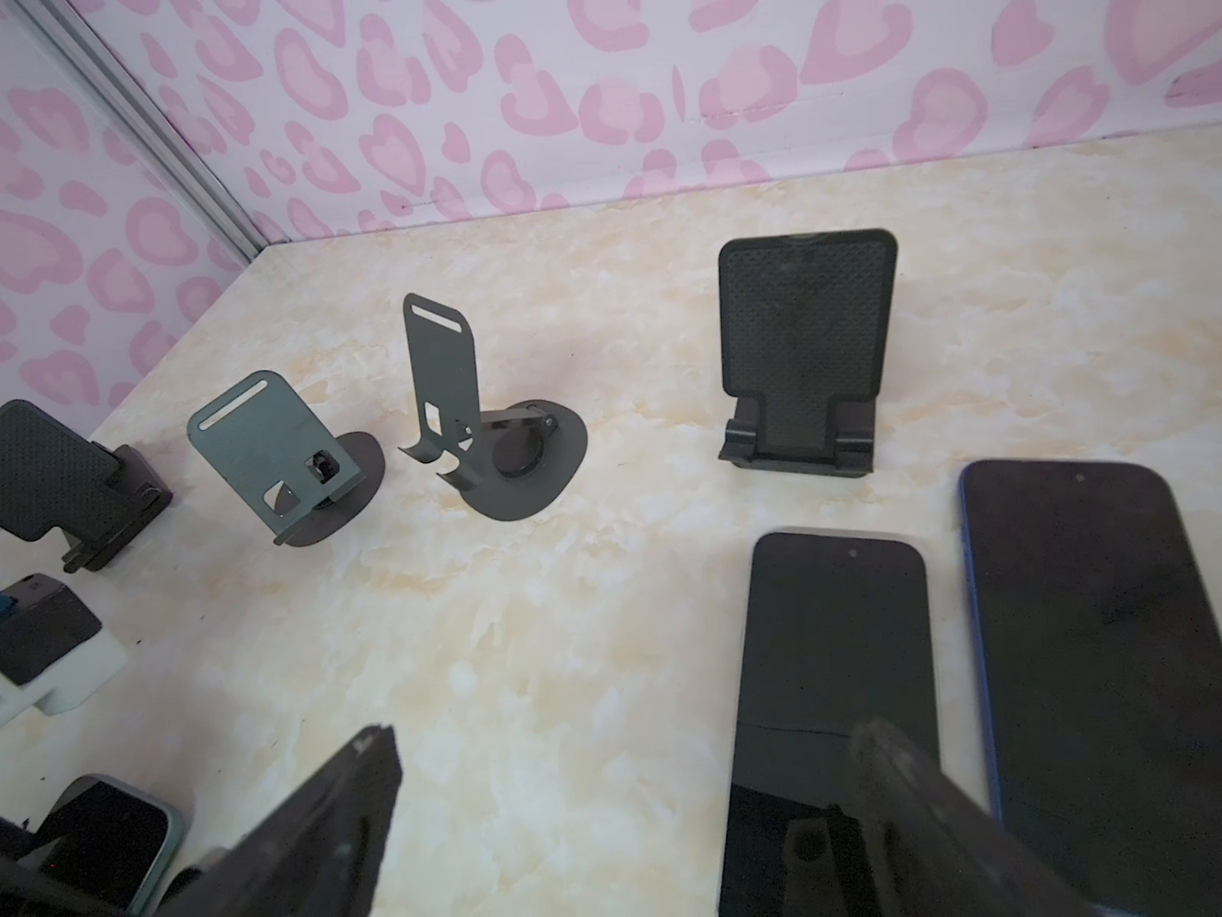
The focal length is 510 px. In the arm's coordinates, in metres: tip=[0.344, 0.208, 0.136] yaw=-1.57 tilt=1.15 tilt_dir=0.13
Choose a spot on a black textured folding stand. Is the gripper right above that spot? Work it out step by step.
Black textured folding stand: at (805, 288)
Going straight down, the gripper lands at: (716, 820)
Gap right in the picture ~ 0.070 m
Gap up in the picture ~ 0.161 m
Picture right, in the arm's axes = (cos(yaw), sin(yaw)) = (cos(-1.57), sin(-1.57)) = (0.001, -1.000)
Picture up, in the arm's axes = (-sin(yaw), cos(yaw)) = (1.000, 0.001)
Move = gap right * picture right + gap up * picture up = 0.070 * (0.001, -1.000) + 0.161 * (1.000, 0.001) = (0.161, -0.070) m
Target = tip + move = (0.344, 0.208) + (0.161, -0.070) = (0.505, 0.138) m
Length of the move = sqrt(0.161**2 + (-0.070)**2) = 0.176 m
Lined up (within 0.02 m)? 0.176 >= 0.02, so no
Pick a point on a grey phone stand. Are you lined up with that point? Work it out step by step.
Grey phone stand: at (520, 447)
Going straight down, the gripper lands at: (716, 820)
Gap right in the picture ~ -0.096 m
Gap up in the picture ~ 0.182 m
Picture right, in the arm's axes = (cos(yaw), sin(yaw)) = (cos(-1.57), sin(-1.57)) = (0.001, -1.000)
Picture up, in the arm's axes = (-sin(yaw), cos(yaw)) = (1.000, 0.001)
Move = gap right * picture right + gap up * picture up = -0.096 * (0.001, -1.000) + 0.182 * (1.000, 0.001) = (0.182, 0.096) m
Target = tip + move = (0.344, 0.208) + (0.182, 0.096) = (0.526, 0.304) m
Length of the move = sqrt(0.182**2 + 0.096**2) = 0.206 m
Lined up (within 0.02 m)? 0.206 >= 0.02, so no
